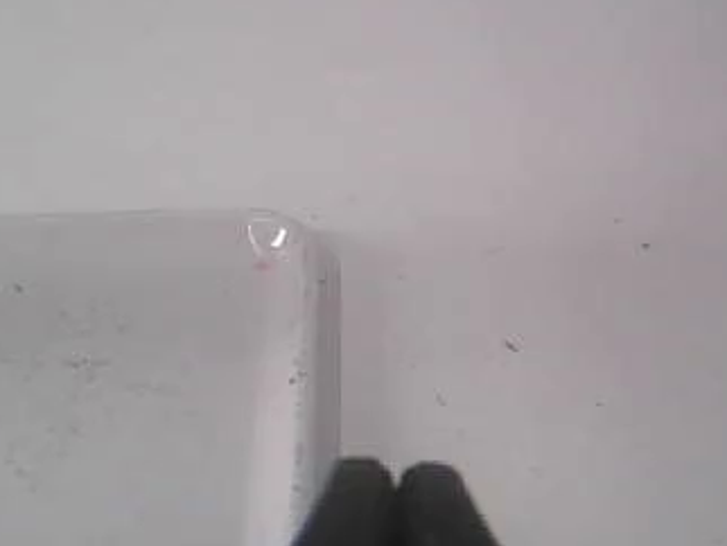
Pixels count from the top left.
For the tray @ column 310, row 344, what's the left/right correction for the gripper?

Approximately 0.024m to the left.

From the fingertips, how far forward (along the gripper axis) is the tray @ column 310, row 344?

0.233m or so.

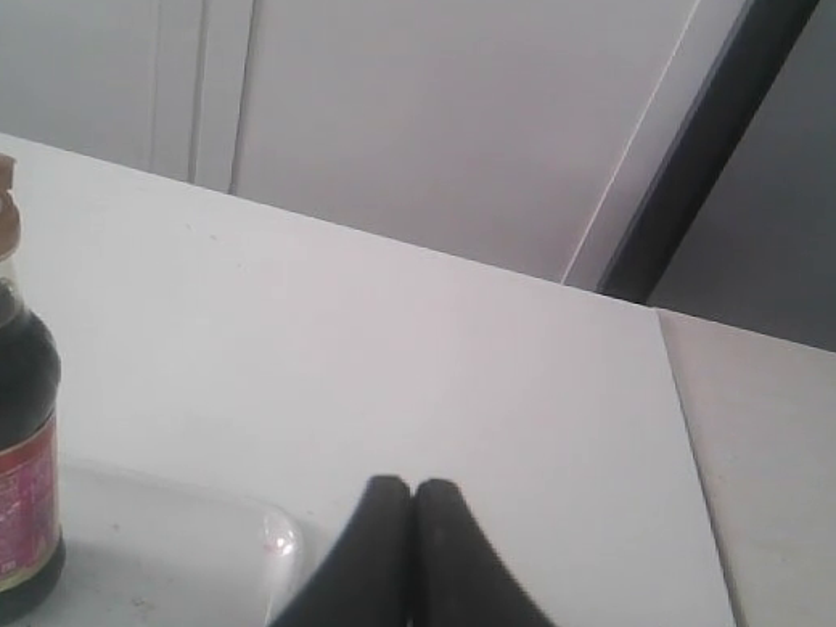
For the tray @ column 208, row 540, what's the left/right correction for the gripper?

Approximately 0.114m to the left.

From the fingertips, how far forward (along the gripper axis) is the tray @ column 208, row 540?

0.290m or so.

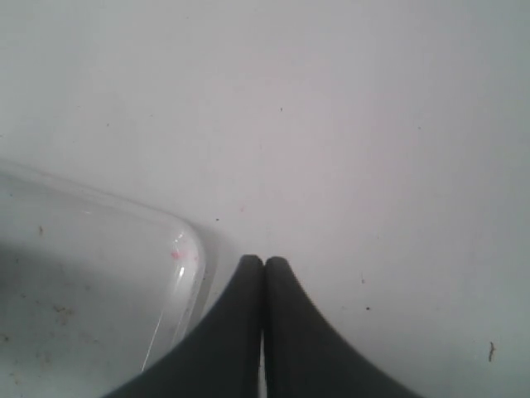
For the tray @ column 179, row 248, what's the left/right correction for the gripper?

Approximately 0.054m to the left.

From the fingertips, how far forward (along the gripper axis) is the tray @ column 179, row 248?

0.138m or so.

